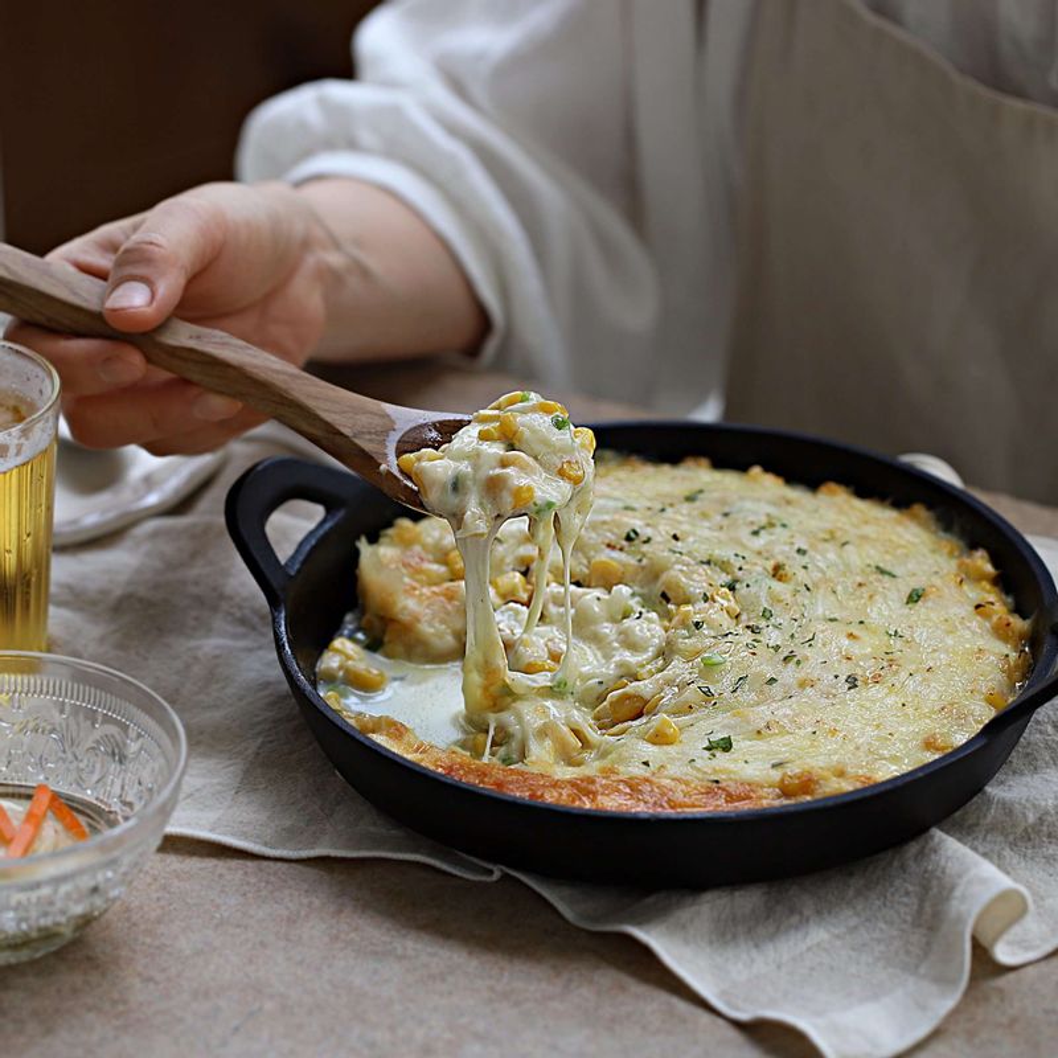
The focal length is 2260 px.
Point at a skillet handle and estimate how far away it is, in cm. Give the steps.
Pixel: (267, 501)
Edge pixels: (245, 562), (311, 463)
Span in the image = sqrt((311 - 245)^2 + (562 - 463)^2) = 119 px
Physical span ≈ 3.8 cm
Depth = focal length * physical span / span in the image = 2260 * 3.8 / 119 = 72.2 cm
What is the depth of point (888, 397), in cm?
97.2
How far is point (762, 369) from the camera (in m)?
1.03
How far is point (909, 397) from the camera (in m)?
0.96
